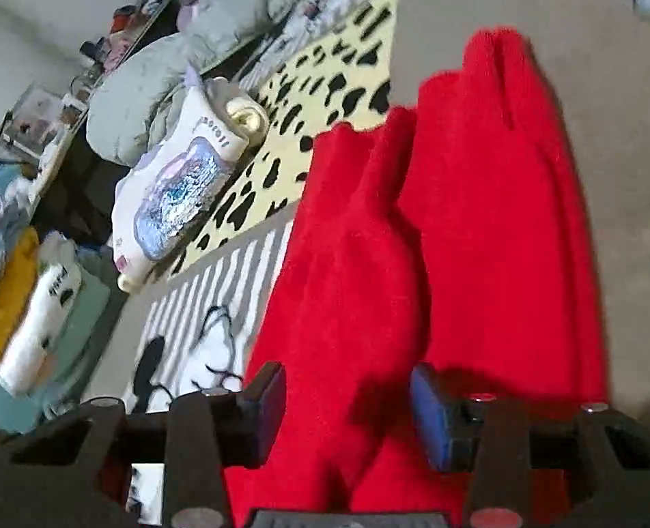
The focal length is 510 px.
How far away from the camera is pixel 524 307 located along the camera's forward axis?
15.8cm

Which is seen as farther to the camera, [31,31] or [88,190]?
[31,31]

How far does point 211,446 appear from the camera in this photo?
77 millimetres

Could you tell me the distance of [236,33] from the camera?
780 mm

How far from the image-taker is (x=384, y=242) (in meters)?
0.21

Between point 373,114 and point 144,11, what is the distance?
1.79m

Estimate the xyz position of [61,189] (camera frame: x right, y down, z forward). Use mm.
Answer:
(-826, -227, 1431)

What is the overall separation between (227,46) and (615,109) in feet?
2.41

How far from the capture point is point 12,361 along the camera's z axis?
54.3 centimetres

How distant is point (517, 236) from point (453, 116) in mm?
88

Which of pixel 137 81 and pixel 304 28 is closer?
pixel 304 28

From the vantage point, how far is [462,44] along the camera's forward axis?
0.29 metres

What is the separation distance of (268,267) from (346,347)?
0.15m

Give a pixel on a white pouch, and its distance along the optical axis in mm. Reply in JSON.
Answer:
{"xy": [183, 189], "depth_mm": 486}

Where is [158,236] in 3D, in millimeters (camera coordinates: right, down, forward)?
(-172, -28, 505)

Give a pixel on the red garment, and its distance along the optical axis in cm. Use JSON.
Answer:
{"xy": [456, 216], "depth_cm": 19.8}

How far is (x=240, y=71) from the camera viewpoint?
2.610 feet

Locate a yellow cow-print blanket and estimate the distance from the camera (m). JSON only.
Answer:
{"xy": [326, 93], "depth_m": 0.416}

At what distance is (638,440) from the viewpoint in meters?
0.07

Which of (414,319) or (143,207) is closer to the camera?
(414,319)
